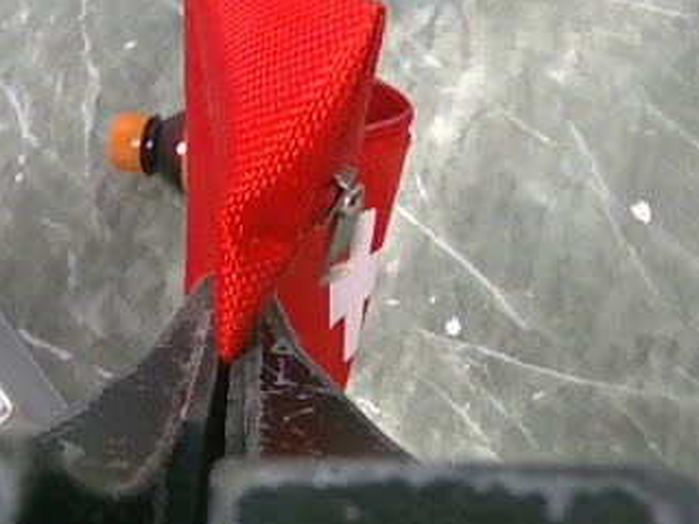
**Along the viewing direction, how far away is pixel <658, 149>?
1: 425 millimetres 2: 716 millimetres 3: 253 millimetres 4: 150 millimetres**
1: 425 millimetres

**Between pixel <245, 385> and pixel <586, 149>, which is at greater depth?
1: pixel <245, 385> 2: pixel <586, 149>**
2: pixel <586, 149>

**please estimate depth for pixel <610, 108>
1: 136 millimetres 2: 243 millimetres 3: 433 millimetres 4: 77 millimetres**
3: 433 millimetres

**Depth reading at pixel <536, 263>?
1: 202 millimetres 2: 100 millimetres 3: 815 millimetres 4: 405 millimetres**
4: 405 millimetres

**Camera-to-pixel <90, 302> range?
1: 667 millimetres 2: 398 millimetres**
2: 398 millimetres

**Distance from pixel <536, 263> to pixel <610, 108>?
1: 93 millimetres 2: 198 millimetres**
1: 93 millimetres

**what depth is pixel <475, 40> at
1: 448 millimetres 2: 882 millimetres 3: 227 millimetres 4: 1736 millimetres**
1: 448 millimetres

